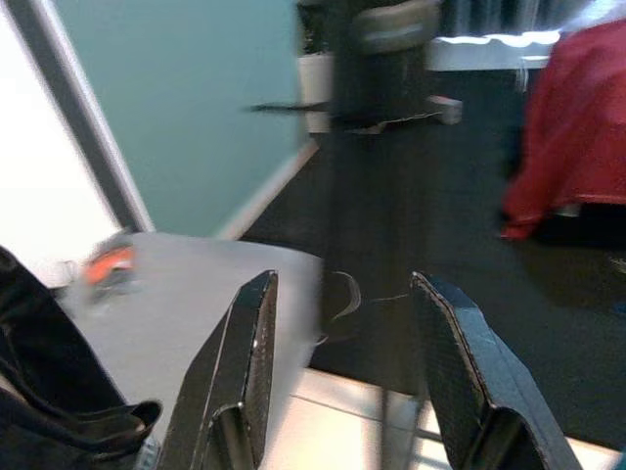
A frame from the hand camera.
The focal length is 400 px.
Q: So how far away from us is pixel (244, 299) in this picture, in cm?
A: Estimated at 9.1cm.
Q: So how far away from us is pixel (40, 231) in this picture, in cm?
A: The depth is 82.1cm.
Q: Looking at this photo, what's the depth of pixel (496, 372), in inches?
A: It's about 2.8in away.
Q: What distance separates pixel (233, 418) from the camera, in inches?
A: Depth: 2.7in.
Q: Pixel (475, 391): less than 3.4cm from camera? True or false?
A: False.
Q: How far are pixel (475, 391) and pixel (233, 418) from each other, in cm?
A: Somewhere around 4.3cm.
